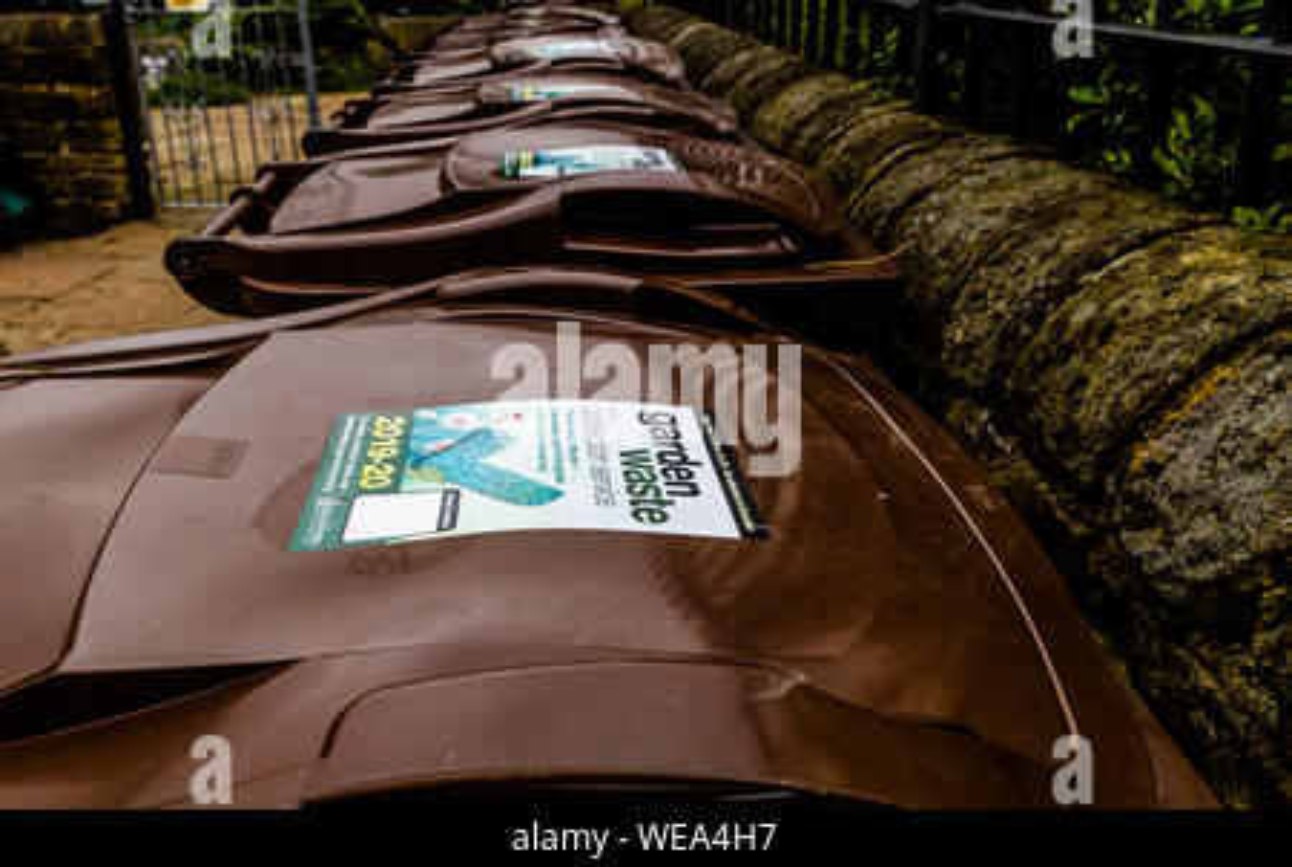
longest extent of the small white label on bin seen at [587, 162] = 0.19 meters
camera depth of the small white label on bin seen at [587, 162] = 1.56 meters
